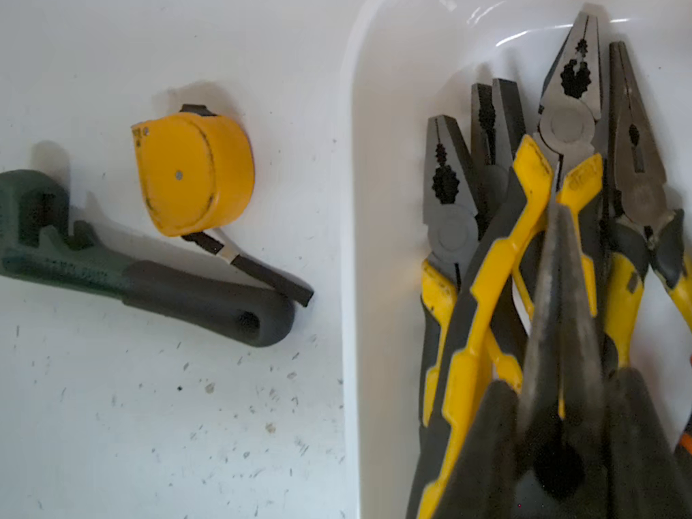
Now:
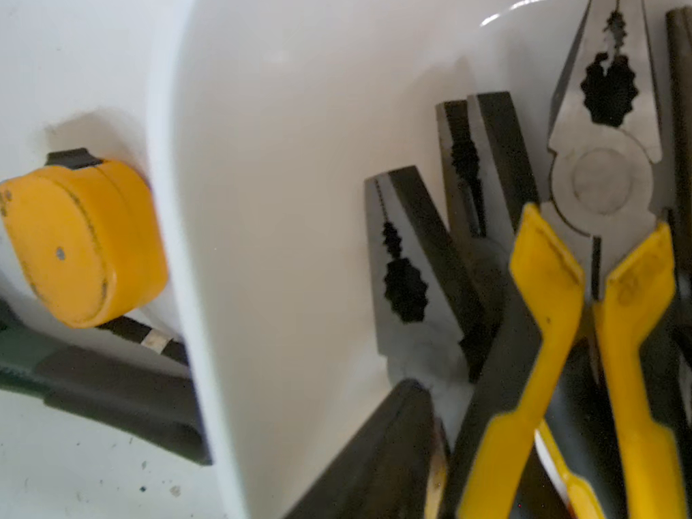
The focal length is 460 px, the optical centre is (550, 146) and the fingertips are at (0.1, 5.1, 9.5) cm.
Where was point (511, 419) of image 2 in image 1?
[506, 242]
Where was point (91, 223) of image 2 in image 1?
[212, 152]
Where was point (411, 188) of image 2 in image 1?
[454, 127]
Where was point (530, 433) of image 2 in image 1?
[514, 257]
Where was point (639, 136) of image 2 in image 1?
[589, 105]
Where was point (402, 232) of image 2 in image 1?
[448, 150]
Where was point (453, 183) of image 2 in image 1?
[477, 132]
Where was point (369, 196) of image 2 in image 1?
[430, 128]
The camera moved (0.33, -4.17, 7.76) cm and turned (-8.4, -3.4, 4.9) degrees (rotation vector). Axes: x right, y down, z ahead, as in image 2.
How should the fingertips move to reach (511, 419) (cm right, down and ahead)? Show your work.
Match in image 1: (506, 242)
Lens distortion: small
With the camera's turn undone = (506, 242) rotated by (8.4, 3.4, -4.9) degrees = (539, 175)
Disparity in y = 175 - 419 = -244 px
Pixels from centre = 175 - 146 = 29 px
Depth = (focal length × move down - pixels from centre × move ahead) / disparity = (460 × (-4.17) - 29 × 7.76) / (-244) = (-1918.2 - 225.04) / (-244) = -2143.24 / (-244) = 8.8 cm
Right of the camera ≈ -0.7 cm
Down from the camera ≈ 4.9 cm
From the fingertips = (right, down, depth) - fingertips = (-0.7, 4.9, 8.8) - (0.1, 5.1, 9.5) = (-0.8, -0.2, -0.7) cm
Between the fingers? yes
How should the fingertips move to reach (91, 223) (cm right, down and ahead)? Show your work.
Match in image 1: (212, 152)
Lens distortion: small
With the camera's turn undone = (212, 152) rotated by (8.4, 3.4, -4.9) degrees = (250, 112)
Disparity in x = 250 - 91 = 159 px
Pixels from centre = 250 - 550 = -300 px
Depth = (focal length × move right - pixels from centre × move ahead) / disparity = (460 × 0.33 - (-300) × 7.76) / 159 = (151.8 - (-2328)) / 159 = 2479.8 / 159 = 15.6 cm
Right of the camera ≈ -15.7 cm
Down from the camera ≈ 2.5 cm
From the fingertips = (right, down, depth) - fingertips = (-15.7, 2.5, 15.6) - (0.1, 5.1, 9.5) = (-15.8, -2.6, 6.1) cm
Between the fingers? no
